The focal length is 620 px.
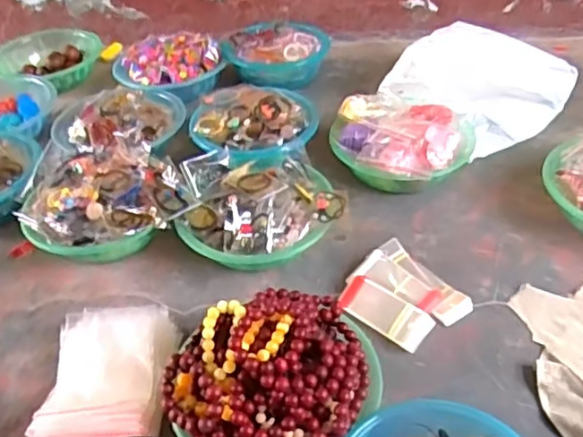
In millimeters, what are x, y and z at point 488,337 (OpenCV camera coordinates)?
(262, 158, 826)

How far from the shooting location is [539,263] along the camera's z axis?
0.922 metres

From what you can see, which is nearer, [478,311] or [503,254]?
[478,311]

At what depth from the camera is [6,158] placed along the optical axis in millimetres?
1071

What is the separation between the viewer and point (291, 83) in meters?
1.311

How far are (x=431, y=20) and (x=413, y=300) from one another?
85.4 centimetres

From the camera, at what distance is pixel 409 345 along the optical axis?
80.2 centimetres

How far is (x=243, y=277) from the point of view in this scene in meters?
0.924

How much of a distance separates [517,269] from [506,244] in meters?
0.060

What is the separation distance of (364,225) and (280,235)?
6.40 inches

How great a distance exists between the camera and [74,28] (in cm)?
147.4

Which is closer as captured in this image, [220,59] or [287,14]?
[220,59]

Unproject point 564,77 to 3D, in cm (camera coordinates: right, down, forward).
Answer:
(54.0, -27.9, 122.9)

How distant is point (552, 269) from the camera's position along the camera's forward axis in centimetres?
91.1

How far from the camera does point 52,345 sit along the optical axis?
0.848 meters

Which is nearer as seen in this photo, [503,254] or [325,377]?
[325,377]

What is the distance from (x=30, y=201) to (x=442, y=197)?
0.665m

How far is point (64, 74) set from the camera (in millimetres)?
1329

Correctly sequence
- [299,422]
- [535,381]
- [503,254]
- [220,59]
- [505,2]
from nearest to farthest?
1. [299,422]
2. [535,381]
3. [503,254]
4. [220,59]
5. [505,2]

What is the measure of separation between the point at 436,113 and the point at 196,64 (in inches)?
20.20

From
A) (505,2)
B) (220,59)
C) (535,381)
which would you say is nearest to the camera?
(535,381)

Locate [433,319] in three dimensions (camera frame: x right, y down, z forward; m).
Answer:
(0.191, 0.135, 0.836)

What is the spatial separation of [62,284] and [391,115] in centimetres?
60.0
